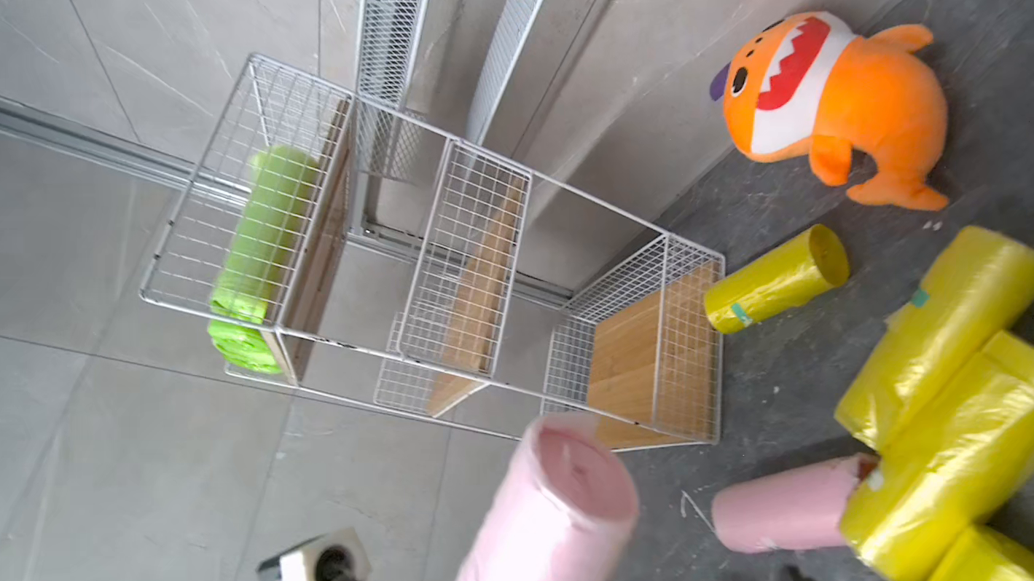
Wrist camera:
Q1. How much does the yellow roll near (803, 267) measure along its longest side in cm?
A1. It comes to about 13.1 cm.

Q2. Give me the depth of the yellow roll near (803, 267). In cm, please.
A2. 39.9 cm.

